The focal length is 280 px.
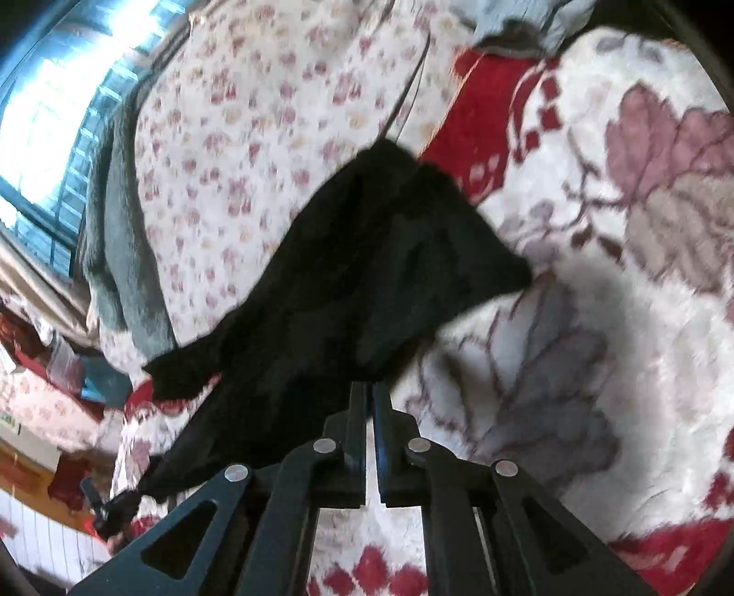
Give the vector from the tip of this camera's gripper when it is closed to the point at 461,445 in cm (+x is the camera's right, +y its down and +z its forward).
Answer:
(5.4, 3.5, 0.9)

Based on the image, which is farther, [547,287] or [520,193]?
[520,193]

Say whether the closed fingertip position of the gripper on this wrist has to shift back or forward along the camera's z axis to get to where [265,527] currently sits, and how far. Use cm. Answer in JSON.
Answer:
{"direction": "back", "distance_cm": 8.2}

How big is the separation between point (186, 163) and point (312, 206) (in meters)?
0.30

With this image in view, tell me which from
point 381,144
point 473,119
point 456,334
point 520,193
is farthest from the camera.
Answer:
point 381,144

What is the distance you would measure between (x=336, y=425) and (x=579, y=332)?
136mm

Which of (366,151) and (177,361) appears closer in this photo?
(366,151)

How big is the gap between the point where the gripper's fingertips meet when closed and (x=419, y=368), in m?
0.07

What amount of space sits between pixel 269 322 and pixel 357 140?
0.28 m

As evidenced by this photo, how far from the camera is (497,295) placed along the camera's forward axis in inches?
6.78

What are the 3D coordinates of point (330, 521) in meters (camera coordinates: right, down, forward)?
(-0.023, 0.147, 0.161)

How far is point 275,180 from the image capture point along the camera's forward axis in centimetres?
38.8

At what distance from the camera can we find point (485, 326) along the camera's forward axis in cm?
17.2

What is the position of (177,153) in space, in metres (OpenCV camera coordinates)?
(-0.345, -0.304, 0.376)

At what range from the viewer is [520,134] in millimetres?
201

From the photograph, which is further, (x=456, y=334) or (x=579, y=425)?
(x=456, y=334)

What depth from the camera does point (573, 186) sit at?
162 millimetres

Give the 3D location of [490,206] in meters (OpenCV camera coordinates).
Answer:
(0.123, -0.105, 0.238)

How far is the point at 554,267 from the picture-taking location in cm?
15.5

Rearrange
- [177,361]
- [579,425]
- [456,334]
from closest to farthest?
[579,425], [456,334], [177,361]

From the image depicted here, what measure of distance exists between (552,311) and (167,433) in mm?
825

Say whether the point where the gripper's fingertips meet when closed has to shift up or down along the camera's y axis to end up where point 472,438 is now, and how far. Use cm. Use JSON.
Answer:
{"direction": "down", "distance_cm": 3.1}

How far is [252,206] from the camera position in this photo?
1.352ft

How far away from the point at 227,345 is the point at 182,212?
0.903 ft

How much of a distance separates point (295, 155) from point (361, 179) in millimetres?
135

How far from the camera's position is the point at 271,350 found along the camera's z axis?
0.35 m

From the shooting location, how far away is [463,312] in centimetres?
18.0
